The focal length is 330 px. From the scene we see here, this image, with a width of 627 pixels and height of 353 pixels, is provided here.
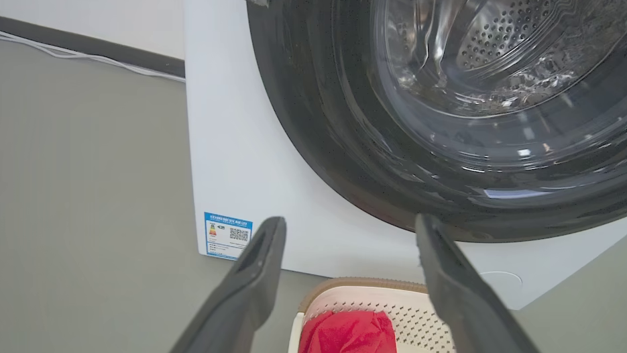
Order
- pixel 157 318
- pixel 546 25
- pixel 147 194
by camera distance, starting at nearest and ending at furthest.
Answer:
pixel 546 25 < pixel 157 318 < pixel 147 194

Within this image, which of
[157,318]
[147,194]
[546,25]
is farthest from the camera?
[147,194]

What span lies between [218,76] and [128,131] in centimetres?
53.2

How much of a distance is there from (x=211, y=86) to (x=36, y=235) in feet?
1.464

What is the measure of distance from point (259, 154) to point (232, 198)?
0.310 ft

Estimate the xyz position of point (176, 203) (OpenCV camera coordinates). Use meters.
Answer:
(-0.254, 0.049, 0.641)

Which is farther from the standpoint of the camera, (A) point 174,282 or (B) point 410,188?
(A) point 174,282

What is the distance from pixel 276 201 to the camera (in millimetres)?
434

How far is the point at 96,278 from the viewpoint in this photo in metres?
0.524

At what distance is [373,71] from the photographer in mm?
302

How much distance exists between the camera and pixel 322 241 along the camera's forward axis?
0.484 m

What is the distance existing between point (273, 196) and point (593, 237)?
446 mm

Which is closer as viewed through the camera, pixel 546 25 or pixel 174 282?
pixel 546 25

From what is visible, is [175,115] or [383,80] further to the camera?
[175,115]

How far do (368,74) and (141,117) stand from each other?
655 millimetres

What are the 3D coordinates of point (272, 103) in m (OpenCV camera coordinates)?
(-0.037, -0.066, 0.306)

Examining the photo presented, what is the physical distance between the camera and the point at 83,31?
962 mm

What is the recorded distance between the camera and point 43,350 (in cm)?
44.5

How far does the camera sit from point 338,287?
41.8 cm

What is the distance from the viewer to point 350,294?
43.1 cm

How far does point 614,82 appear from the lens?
0.962ft

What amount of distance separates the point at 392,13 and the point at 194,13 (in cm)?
16.5

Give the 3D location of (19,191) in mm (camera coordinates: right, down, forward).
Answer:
(-504, 26, 606)
